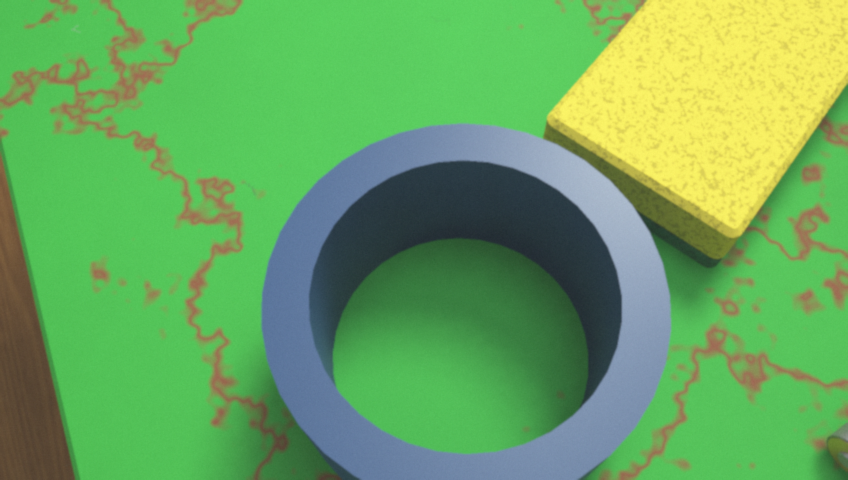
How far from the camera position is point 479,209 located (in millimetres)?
233

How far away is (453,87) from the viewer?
0.277m

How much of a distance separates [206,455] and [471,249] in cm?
10.0

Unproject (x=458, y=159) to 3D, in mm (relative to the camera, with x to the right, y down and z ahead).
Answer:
(9, -21, 209)

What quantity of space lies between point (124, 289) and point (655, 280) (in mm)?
159

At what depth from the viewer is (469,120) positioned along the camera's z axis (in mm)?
271

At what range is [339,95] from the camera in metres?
0.277

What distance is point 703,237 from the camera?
23.4 cm

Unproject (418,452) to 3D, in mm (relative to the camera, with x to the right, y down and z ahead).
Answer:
(-1, 47, 177)

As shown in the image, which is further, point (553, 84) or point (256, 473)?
point (553, 84)

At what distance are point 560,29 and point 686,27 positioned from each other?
4.8 centimetres

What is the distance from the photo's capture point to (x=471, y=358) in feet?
0.772

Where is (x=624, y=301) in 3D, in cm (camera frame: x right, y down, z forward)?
(4.8, 1.5, 19.1)

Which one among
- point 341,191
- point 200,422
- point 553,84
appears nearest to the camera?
point 341,191

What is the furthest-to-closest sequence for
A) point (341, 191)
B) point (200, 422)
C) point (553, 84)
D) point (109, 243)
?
point (553, 84), point (109, 243), point (200, 422), point (341, 191)

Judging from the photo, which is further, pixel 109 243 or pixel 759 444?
pixel 109 243

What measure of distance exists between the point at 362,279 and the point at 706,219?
103 mm

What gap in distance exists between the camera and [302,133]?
10.64 inches

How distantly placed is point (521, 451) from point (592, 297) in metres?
0.060

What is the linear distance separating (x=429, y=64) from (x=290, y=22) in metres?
0.055

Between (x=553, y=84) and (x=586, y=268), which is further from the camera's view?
(x=553, y=84)

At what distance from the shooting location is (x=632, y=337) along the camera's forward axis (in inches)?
7.37

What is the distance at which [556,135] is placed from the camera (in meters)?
0.245
